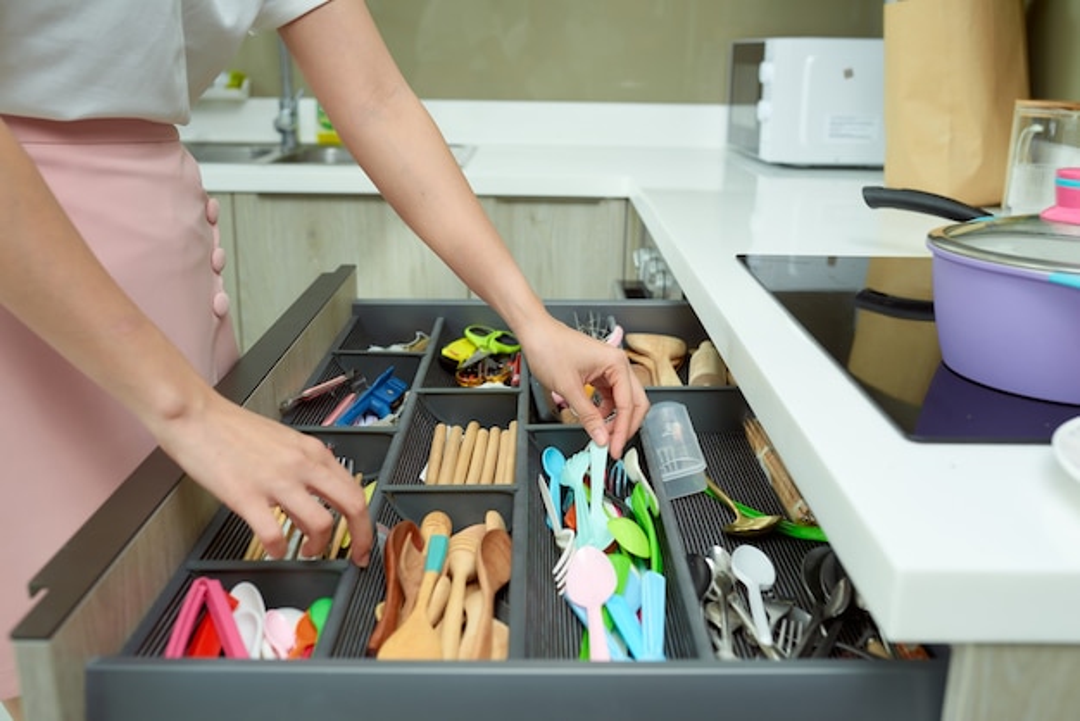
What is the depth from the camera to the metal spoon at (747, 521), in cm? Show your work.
Edges: (706, 480), (781, 521)
Real span across the line of sight ≈ 7.0 cm
Span in pixels = sqrt((781 - 706)^2 + (521 - 480)^2) = 85 px
Focal length ≈ 980 px
Distance = focal length * real span / span in pixels = 980 * 7.0 / 85 = 80.7 cm
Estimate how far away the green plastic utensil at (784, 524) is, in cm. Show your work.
Edges: (706, 492), (824, 534)
Real span across the line of sight ≈ 10.4 cm
Span in pixels = sqrt((824 - 706)^2 + (534 - 492)^2) = 125 px
Distance = focal length * real span / span in pixels = 980 * 10.4 / 125 = 81.5 cm
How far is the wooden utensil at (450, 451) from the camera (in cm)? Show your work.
Edges: (457, 425), (444, 484)
Real span across the line of sight ≈ 5.7 cm
Span in pixels = sqrt((457 - 444)^2 + (484 - 425)^2) = 60 px
Distance = focal length * real span / span in pixels = 980 * 5.7 / 60 = 93.1 cm
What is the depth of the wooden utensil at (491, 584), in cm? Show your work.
Edges: (492, 528), (488, 658)
Real span across the line of sight ≈ 9.3 cm
Span in pixels = sqrt((492 - 488)^2 + (658 - 528)^2) = 130 px
Distance = focal length * real span / span in pixels = 980 * 9.3 / 130 = 70.1 cm
